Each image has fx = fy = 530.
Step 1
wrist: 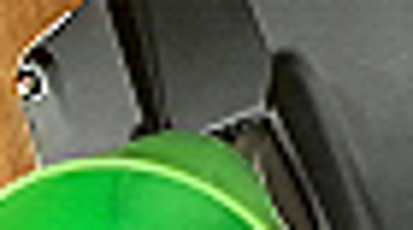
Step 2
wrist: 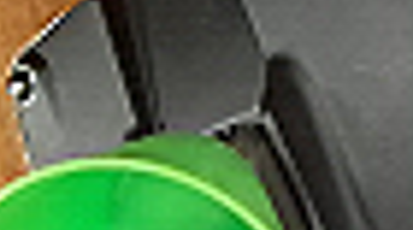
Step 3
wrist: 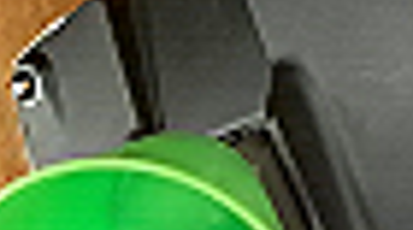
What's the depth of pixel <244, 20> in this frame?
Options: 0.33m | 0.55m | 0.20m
0.55m
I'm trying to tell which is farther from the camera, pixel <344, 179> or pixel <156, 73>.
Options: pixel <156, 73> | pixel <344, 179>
pixel <156, 73>
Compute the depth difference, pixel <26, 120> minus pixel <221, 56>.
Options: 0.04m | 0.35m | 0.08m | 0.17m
0.17m
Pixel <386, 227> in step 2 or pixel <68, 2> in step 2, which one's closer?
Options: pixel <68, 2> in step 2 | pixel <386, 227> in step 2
pixel <386, 227> in step 2
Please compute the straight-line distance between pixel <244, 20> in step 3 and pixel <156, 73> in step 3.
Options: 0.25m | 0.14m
0.14m
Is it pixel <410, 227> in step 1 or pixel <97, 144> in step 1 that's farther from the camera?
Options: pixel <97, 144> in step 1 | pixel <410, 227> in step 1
pixel <97, 144> in step 1
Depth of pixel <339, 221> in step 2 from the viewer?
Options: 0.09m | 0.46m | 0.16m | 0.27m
0.46m
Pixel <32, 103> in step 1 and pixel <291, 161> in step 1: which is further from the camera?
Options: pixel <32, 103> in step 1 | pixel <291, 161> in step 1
pixel <32, 103> in step 1
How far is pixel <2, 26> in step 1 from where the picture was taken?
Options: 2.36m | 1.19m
1.19m
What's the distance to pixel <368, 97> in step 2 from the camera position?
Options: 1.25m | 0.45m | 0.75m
0.45m
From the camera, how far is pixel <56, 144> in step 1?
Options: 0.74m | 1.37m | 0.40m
0.74m
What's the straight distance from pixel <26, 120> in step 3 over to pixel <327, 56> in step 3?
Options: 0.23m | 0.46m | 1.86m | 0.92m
0.46m
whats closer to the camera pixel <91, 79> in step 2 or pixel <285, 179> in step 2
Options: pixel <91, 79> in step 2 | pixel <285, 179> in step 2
pixel <285, 179> in step 2
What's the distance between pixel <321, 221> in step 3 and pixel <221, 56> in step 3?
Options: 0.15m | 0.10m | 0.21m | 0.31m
0.21m
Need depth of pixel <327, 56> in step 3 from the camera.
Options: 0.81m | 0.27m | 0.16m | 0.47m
0.47m
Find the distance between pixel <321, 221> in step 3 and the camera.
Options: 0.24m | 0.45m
0.45m
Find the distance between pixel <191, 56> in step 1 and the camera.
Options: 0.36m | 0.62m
0.62m
